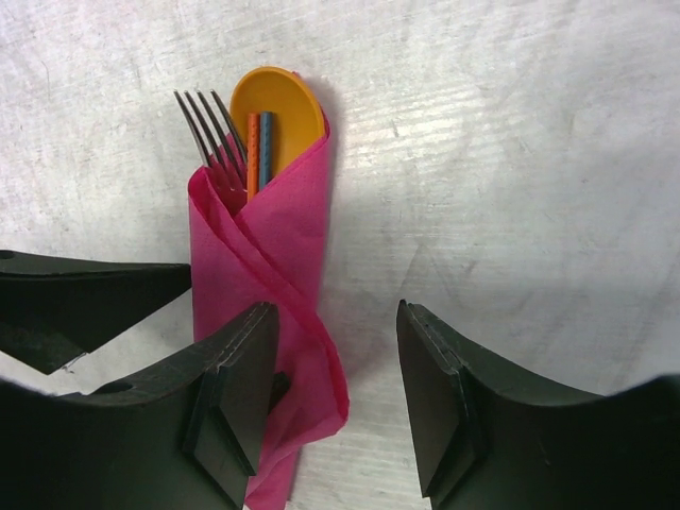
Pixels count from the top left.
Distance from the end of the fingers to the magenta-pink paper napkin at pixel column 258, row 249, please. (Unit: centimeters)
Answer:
4.6 cm.
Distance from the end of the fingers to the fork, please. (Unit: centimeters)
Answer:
10.1 cm.
